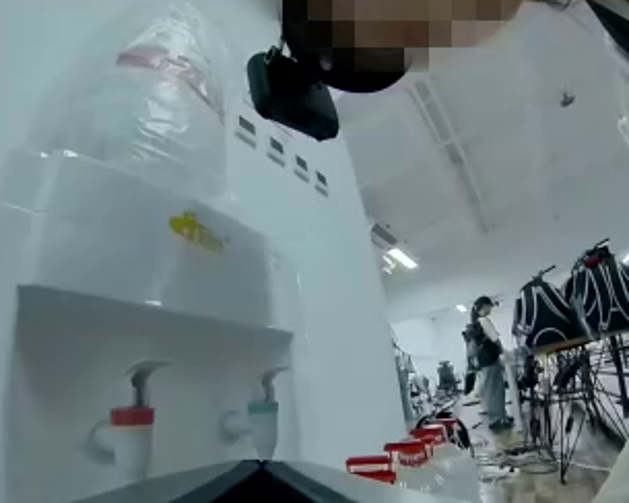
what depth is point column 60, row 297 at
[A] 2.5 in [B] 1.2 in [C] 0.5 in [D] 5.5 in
[D]
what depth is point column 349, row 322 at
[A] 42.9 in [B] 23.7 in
[A]
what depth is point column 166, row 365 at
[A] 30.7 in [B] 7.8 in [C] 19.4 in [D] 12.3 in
[B]
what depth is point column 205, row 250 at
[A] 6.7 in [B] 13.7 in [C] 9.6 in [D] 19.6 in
[C]
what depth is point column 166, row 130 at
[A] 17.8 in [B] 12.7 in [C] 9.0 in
[B]
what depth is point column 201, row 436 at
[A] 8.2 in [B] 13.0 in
[A]
